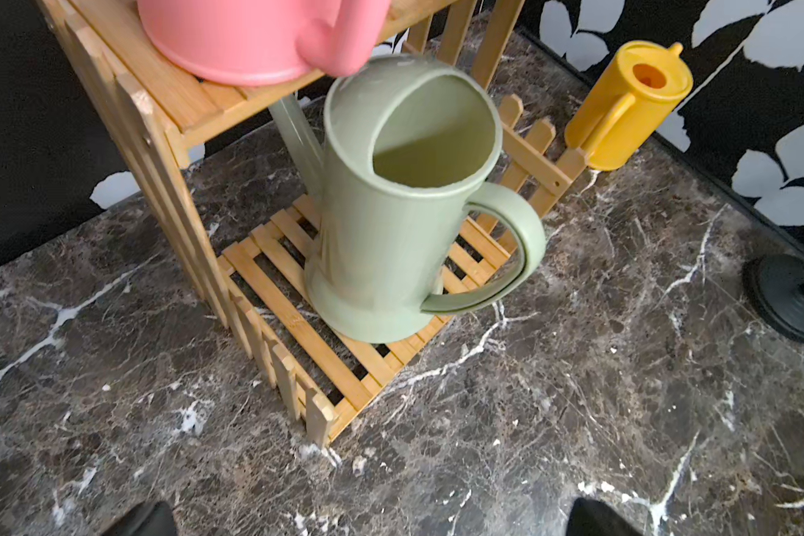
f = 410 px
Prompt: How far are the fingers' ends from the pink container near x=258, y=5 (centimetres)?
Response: 16.2 cm

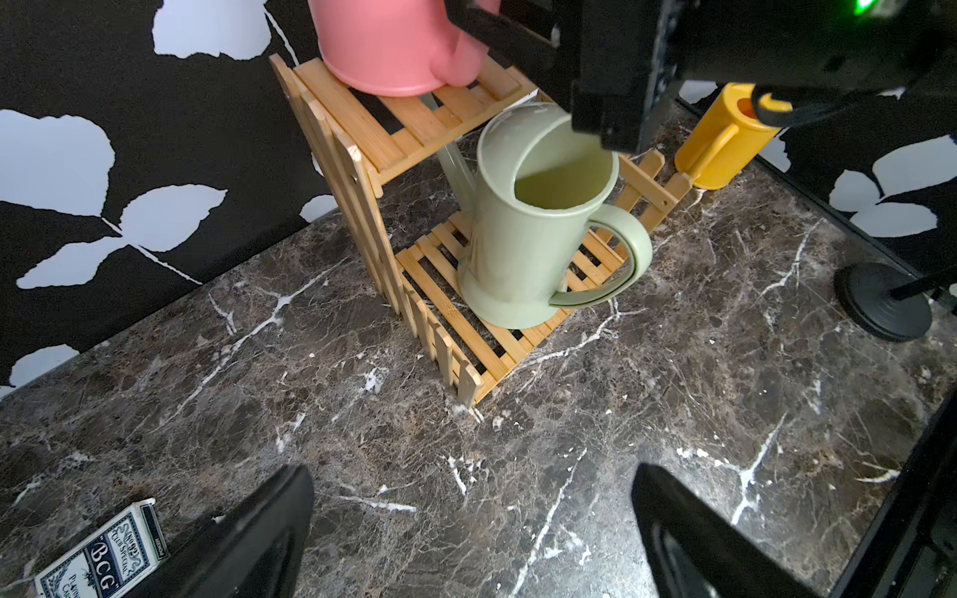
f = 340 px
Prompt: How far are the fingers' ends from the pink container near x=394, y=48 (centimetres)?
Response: 18.6 cm

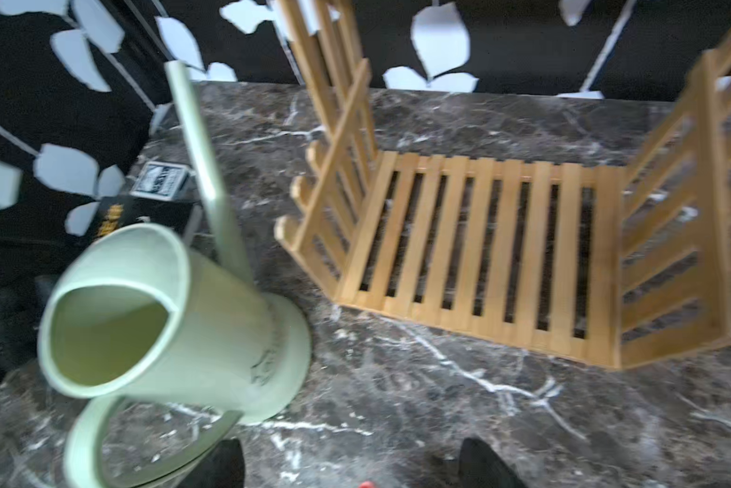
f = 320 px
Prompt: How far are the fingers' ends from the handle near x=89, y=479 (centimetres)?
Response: 17.1 cm

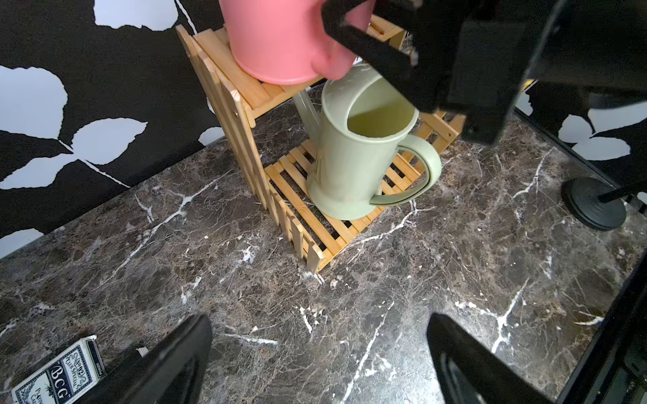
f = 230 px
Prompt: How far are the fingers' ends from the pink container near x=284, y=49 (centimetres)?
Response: 16.3 cm

